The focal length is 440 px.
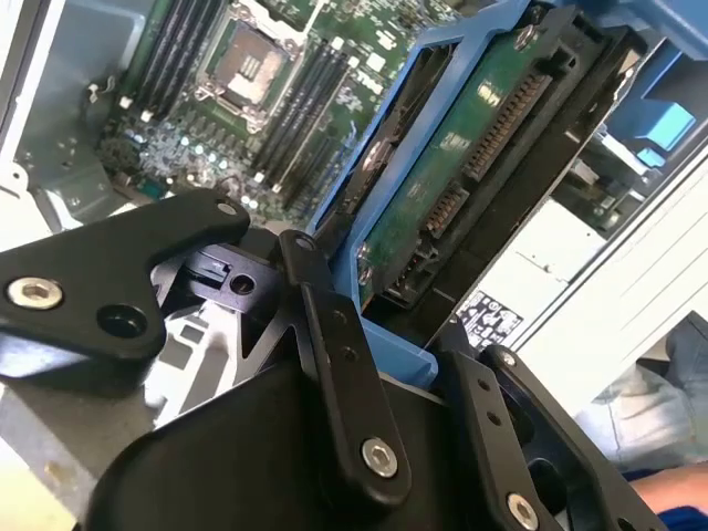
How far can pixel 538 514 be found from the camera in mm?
72

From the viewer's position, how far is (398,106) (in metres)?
0.174

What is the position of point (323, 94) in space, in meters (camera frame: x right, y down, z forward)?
(-0.028, -0.163, 0.423)

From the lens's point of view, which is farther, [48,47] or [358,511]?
[48,47]

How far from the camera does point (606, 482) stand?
0.297 ft

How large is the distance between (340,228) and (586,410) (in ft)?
2.933

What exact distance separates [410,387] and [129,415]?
5.8 centimetres

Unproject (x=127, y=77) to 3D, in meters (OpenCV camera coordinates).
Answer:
(-0.213, -0.176, 0.412)

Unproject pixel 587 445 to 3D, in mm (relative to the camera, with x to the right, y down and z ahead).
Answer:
(54, 42, 99)

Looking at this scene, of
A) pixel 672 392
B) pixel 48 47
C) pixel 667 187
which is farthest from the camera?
pixel 672 392

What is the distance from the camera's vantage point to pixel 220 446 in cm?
6.4

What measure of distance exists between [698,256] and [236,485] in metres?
0.675

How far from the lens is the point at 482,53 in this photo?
0.125 m

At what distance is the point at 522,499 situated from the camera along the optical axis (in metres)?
0.073

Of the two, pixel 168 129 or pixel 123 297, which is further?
pixel 168 129

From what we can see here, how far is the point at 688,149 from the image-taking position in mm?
315

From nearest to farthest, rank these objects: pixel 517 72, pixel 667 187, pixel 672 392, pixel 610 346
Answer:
pixel 517 72 → pixel 667 187 → pixel 610 346 → pixel 672 392

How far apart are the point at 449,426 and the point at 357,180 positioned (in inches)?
4.16

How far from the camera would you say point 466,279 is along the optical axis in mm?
118

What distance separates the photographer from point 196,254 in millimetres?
104

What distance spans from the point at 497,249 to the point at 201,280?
7.5cm

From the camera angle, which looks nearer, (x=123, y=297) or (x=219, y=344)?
(x=123, y=297)

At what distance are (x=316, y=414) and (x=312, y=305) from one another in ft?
0.081
